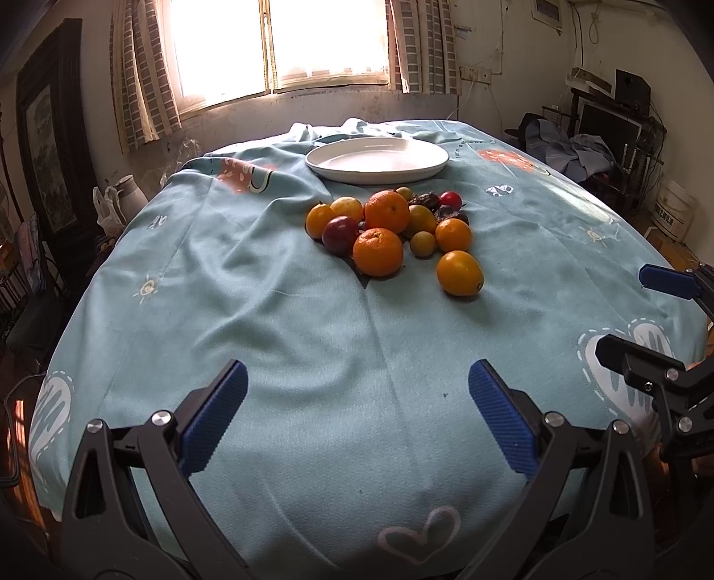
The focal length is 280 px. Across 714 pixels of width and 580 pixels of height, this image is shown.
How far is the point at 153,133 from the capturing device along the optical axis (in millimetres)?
813

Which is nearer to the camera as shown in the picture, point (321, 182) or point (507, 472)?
point (507, 472)

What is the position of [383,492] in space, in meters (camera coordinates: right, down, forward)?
(0.013, 0.105, 0.107)

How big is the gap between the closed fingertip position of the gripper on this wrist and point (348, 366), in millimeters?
56

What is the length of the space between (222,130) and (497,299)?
4.386 ft

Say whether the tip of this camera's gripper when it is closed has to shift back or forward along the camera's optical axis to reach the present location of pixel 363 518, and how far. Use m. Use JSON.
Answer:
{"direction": "back", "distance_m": 0.034}

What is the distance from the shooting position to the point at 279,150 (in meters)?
0.492

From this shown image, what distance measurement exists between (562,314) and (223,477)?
280 millimetres

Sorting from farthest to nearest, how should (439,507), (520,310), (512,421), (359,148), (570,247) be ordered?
(359,148) > (570,247) > (520,310) > (439,507) > (512,421)

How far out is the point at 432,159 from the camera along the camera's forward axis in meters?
0.463

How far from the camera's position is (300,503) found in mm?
104

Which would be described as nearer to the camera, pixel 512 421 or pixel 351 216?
pixel 512 421

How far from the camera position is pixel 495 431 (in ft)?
0.265

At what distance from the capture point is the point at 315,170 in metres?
0.407

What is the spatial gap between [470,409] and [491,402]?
0.214 feet

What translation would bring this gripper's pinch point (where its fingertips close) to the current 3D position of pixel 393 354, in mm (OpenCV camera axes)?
(26, 15, 57)

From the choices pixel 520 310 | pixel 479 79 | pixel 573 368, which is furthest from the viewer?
pixel 479 79

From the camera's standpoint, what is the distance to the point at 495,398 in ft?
0.274

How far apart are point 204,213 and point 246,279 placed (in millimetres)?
186

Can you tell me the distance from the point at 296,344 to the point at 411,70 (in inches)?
44.46

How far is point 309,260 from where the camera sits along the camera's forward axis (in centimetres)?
27.3

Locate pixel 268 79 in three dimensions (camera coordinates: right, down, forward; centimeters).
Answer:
(-38.5, -88.5, 90.5)

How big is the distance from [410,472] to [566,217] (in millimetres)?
387

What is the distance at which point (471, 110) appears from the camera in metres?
1.122

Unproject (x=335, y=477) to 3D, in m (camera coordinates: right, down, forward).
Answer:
(-0.011, 0.101, 0.116)

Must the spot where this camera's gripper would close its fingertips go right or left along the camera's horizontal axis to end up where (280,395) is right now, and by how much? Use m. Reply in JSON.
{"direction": "left", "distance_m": 0.050}

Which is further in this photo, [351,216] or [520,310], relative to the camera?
[351,216]
